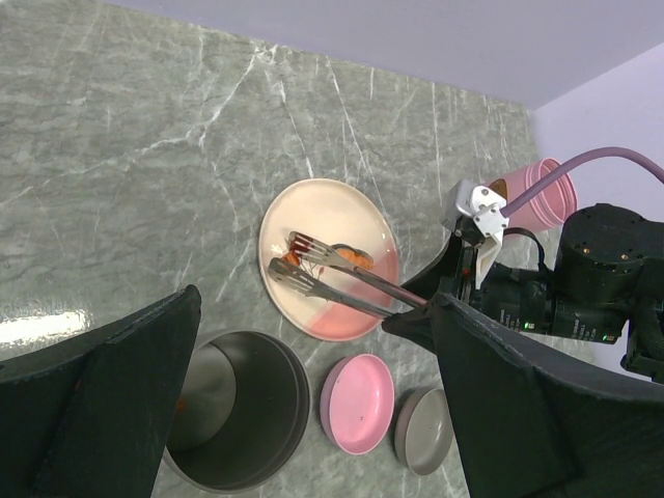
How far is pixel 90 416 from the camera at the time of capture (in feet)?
0.275

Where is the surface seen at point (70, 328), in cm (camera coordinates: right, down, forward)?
(-22.9, 6.7, 35.3)

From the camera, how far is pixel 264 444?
314mm

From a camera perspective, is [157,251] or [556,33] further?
[556,33]

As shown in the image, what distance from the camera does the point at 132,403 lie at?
101 mm

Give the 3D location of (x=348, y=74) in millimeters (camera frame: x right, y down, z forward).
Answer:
(27, -274, 624)

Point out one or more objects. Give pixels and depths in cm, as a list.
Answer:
- grey box (233, 410): 40.6 cm
- plate (342, 213): 54.6 cm

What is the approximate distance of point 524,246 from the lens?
0.799 meters

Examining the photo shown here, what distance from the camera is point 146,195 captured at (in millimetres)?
415

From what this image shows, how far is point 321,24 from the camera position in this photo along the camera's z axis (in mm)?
549

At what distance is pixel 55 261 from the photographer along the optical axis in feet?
1.174

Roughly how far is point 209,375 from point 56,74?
331 mm

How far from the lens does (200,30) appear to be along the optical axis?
494 mm

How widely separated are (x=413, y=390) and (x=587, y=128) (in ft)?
2.383

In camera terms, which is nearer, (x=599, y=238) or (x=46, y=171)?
(x=599, y=238)

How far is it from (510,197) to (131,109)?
1.696ft

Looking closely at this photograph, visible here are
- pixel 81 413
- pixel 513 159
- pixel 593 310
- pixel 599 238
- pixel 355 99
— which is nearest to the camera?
pixel 81 413

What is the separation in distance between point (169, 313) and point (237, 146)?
1.302 ft
